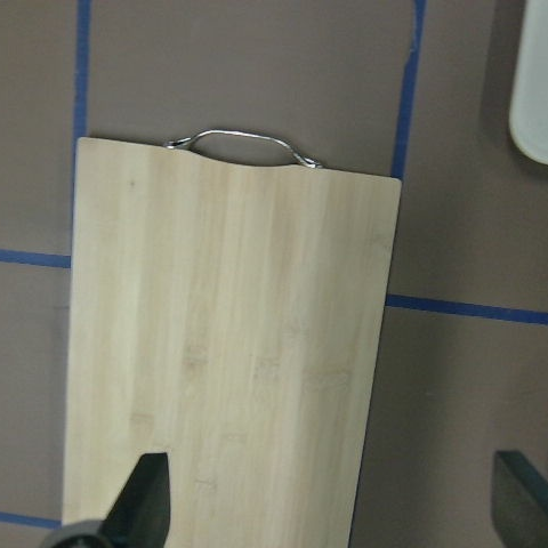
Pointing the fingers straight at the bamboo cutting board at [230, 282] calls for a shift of 5.7 cm left and 2.4 cm up.
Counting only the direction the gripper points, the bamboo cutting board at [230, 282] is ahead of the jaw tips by 25.7 cm.
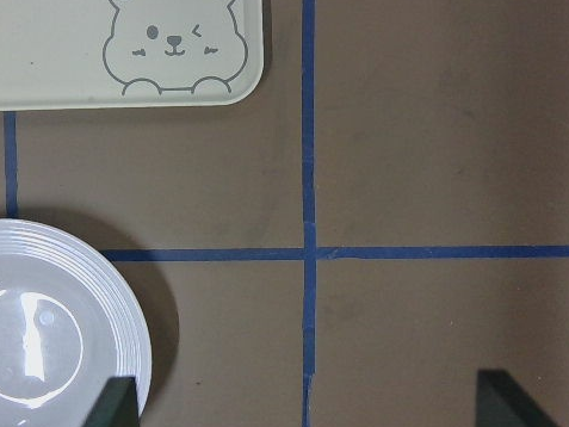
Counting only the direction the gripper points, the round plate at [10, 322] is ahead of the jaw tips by 28.9 cm.
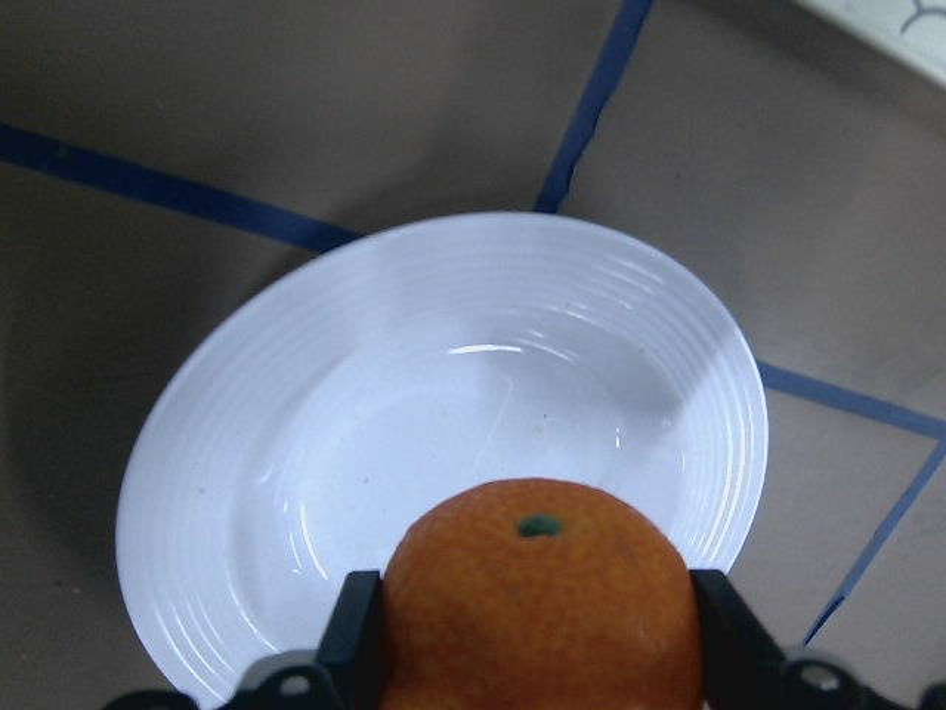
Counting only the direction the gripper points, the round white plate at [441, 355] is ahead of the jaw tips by 7.3 cm.
